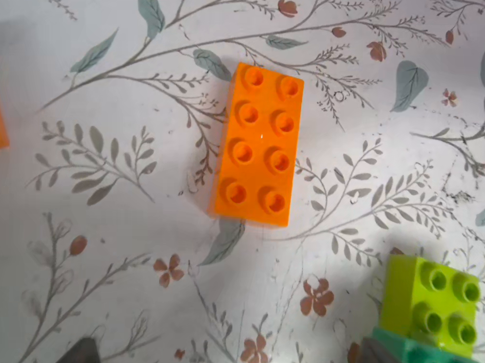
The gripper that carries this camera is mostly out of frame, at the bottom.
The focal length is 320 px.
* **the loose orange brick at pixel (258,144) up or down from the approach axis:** up
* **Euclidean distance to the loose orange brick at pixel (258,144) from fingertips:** 76 mm
